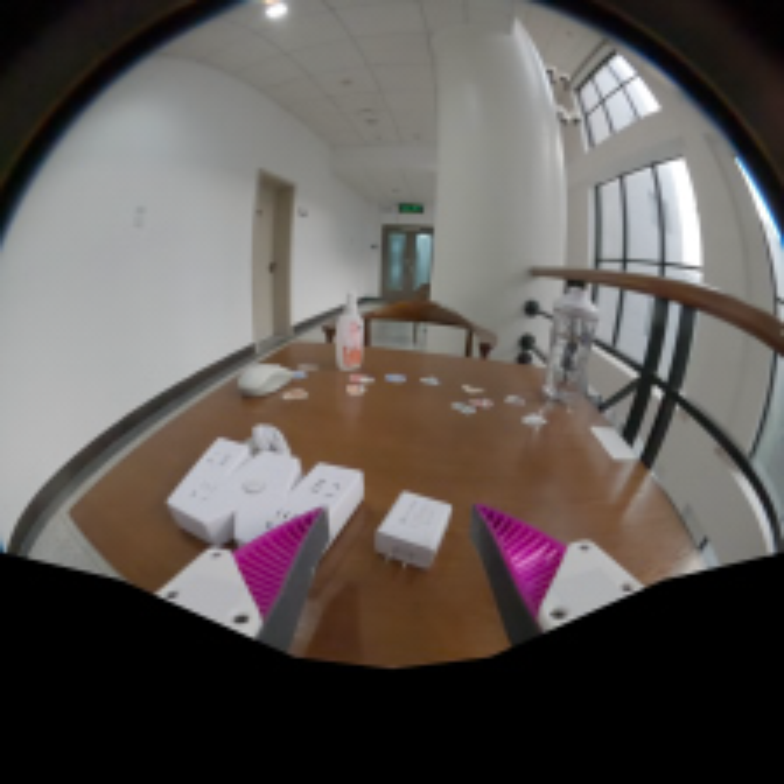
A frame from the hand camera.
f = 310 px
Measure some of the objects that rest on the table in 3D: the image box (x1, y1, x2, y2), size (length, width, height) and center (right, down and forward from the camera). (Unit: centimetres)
1. white power adapter: [374, 490, 452, 567], [5.1, 4.6, 2.8], [1.7, 10.9, 22.1] cm

